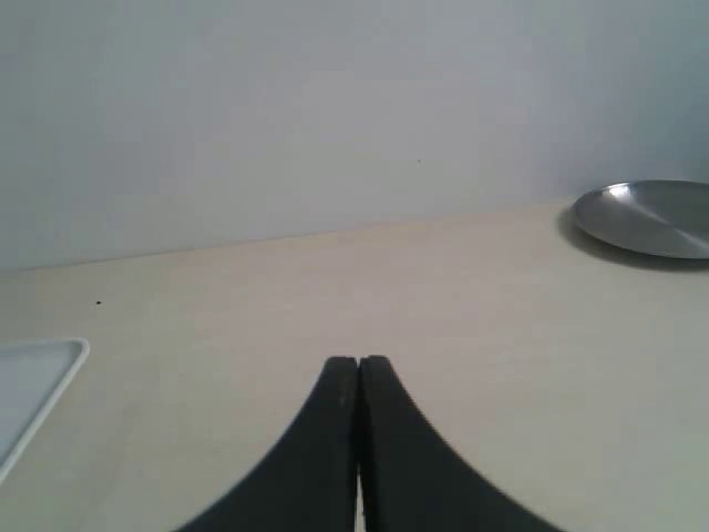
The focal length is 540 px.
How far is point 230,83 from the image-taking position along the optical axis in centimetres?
58.7

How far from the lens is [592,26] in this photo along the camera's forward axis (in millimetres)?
578

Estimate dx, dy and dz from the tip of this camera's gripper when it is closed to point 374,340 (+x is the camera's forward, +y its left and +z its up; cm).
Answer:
(35.1, -1.7, -5.0)

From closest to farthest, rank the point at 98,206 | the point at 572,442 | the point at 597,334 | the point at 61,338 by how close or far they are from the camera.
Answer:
1. the point at 572,442
2. the point at 597,334
3. the point at 61,338
4. the point at 98,206

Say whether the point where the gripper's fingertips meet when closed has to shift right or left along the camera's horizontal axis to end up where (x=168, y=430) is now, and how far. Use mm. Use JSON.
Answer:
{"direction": "left", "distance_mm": 137}

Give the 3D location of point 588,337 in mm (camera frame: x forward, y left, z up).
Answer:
(443, -190, -76)

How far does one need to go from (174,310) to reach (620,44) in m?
0.55

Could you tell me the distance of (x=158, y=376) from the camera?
0.46m

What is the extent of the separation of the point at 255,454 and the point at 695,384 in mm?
309

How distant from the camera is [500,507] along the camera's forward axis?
0.07m

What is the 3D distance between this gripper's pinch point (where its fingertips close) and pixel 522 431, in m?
0.28

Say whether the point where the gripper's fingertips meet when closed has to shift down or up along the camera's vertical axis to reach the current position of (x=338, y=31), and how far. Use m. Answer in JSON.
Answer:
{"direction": "up", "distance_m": 0.252}

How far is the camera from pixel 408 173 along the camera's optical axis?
2.133 ft

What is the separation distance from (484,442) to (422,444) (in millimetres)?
305

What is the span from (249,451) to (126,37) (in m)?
0.43

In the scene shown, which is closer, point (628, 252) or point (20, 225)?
point (628, 252)

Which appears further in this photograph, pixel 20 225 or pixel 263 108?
pixel 20 225

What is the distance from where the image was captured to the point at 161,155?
62.4 centimetres

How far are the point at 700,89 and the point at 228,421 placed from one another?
2.003ft

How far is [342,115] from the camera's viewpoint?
0.61 m

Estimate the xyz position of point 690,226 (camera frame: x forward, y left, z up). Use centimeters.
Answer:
(58.7, -35.9, 1.8)

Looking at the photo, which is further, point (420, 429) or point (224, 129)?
point (224, 129)

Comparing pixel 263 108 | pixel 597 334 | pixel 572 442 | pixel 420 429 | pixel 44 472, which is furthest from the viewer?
pixel 263 108

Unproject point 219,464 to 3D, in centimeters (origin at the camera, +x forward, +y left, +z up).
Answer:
(36.8, 8.9, -14.8)

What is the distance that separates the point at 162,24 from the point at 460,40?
305 millimetres

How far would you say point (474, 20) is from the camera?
568mm

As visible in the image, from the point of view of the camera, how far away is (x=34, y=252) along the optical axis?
678 mm
